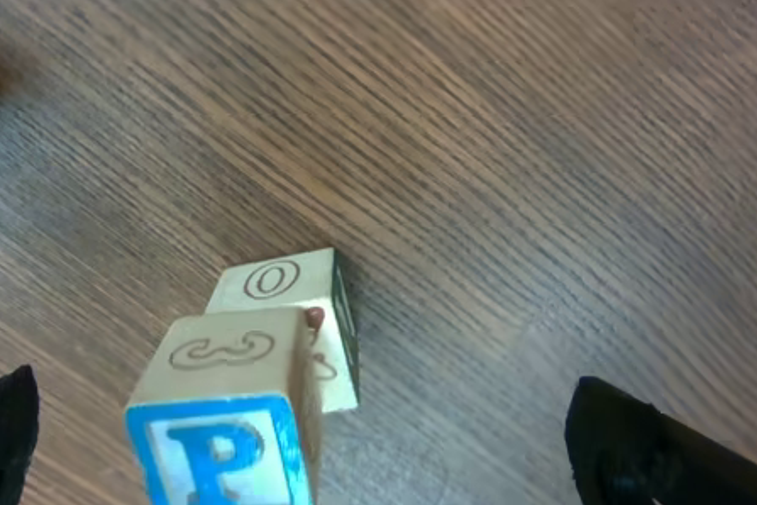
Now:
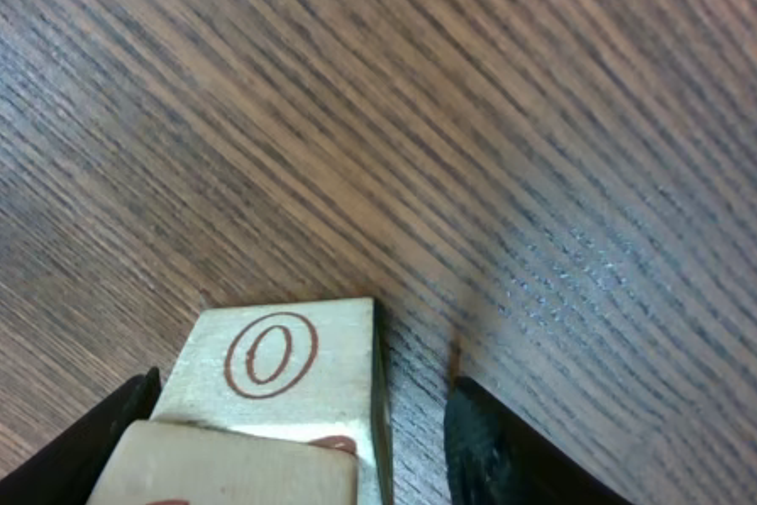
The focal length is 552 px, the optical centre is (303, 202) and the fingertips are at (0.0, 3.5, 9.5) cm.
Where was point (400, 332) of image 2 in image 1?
[354, 271]
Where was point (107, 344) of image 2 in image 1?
[161, 305]
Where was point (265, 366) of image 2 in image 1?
[268, 285]
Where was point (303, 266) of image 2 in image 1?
[288, 232]
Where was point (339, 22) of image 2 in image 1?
[296, 79]
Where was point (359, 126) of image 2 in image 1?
[314, 138]
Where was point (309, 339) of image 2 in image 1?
[294, 270]
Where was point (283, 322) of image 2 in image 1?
[278, 265]
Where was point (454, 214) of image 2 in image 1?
[378, 188]
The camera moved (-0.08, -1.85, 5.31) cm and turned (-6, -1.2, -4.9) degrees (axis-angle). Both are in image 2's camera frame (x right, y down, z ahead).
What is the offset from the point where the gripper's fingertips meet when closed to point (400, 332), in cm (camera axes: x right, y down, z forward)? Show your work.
Same point in image 1: (354, 271)
Lens distortion: small
Corrected for the turn = (354, 271) rotated by (6, 1.2, 4.9) degrees = (362, 218)
Disparity in y = 218 - 332 = -114 px
Pixels from centre = 218 - 202 = 16 px
Depth = (focal length · move down - pixels from centre · move ahead) / disparity = (552 · (-1.85) - 16 · 5.31) / (-114) = (-1021.2 - 84.96) / (-114) = -1106.16 / (-114) = 9.7 cm
Right of the camera = (x - centre x) · depth / focal length = (400 - 303) · 9.7 / 552 = 1.7 cm
Down from the camera = (y - centre y) · depth / focal length = (332 - 202) · 9.7 / 552 = 2.3 cm
Offset = (right, down, depth) - fingertips = (1.7, 2.3, 9.7) - (0.0, 3.5, 9.5) = (1.7, -1.2, 0.2) cm
Would closing now pinch that exact spot? maybe
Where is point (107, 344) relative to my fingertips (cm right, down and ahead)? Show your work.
Same point in image 1: (161, 305)
Lens distortion: small
Corrected for the turn = (161, 305) rotated by (6, 1.2, 4.9) degrees = (169, 234)
Disparity in y = 234 - 344 = -110 px
Pixels from centre = 234 - 202 = 32 px
Depth = (focal length · move down - pixels from centre · move ahead) / disparity = (552 · (-1.85) - 32 · 5.31) / (-110) = (-1021.2 - 169.92) / (-110) = -1191.12 / (-110) = 10.8 cm
Right of the camera = (x - centre x) · depth / focal length = (107 - 303) · 10.8 / 552 = -3.8 cm
Down from the camera = (y - centre y) · depth / focal length = (344 - 202) · 10.8 / 552 = 2.8 cm
Offset = (right, down, depth) - fingertips = (-3.8, 2.8, 10.8) - (0.0, 3.5, 9.5) = (-3.8, -0.7, 1.3) cm
Would closing now pinch that exact spot? maybe
